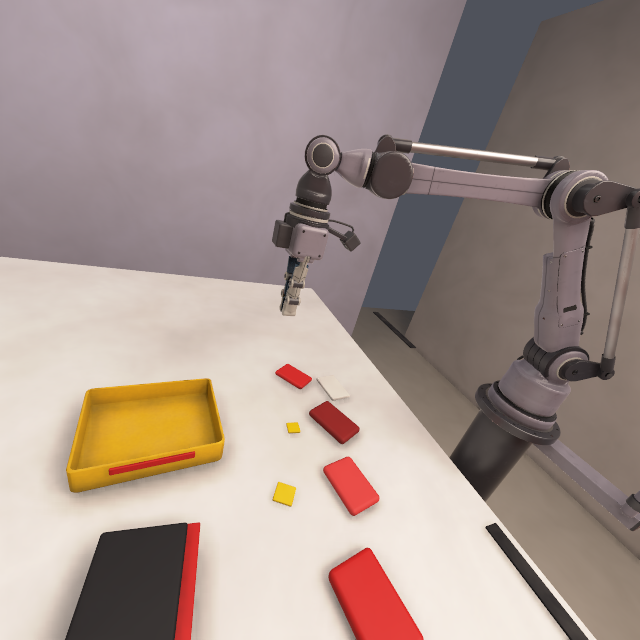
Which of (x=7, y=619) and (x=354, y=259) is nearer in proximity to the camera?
(x=7, y=619)

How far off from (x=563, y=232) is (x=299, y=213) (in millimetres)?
414

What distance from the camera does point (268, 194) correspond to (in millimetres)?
1753

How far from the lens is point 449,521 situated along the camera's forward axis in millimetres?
548

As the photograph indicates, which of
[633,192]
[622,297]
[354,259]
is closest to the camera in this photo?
[633,192]

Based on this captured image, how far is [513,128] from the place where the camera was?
2090 millimetres

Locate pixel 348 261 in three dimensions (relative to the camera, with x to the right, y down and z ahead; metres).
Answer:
(0.210, -0.432, 2.172)

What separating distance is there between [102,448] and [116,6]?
171.5cm

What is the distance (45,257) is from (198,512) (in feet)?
5.731

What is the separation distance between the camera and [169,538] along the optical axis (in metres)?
0.376

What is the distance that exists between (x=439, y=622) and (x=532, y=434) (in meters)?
0.362

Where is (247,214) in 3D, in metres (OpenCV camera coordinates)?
(-0.435, -0.633, 1.766)

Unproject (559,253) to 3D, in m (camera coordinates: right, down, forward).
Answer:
(0.391, -0.109, 0.480)

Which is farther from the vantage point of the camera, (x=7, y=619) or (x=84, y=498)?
(x=84, y=498)

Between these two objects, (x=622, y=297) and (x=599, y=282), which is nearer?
(x=622, y=297)

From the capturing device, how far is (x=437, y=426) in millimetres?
1932

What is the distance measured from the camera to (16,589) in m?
0.339

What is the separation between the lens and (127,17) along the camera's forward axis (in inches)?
48.19

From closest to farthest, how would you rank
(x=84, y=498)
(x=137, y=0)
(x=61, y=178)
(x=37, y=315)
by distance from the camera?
(x=84, y=498)
(x=37, y=315)
(x=137, y=0)
(x=61, y=178)

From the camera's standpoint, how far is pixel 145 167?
1487 millimetres

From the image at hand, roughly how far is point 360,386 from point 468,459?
31.3 centimetres

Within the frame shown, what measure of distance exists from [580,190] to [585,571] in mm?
1775

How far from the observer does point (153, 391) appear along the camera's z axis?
23.87 inches
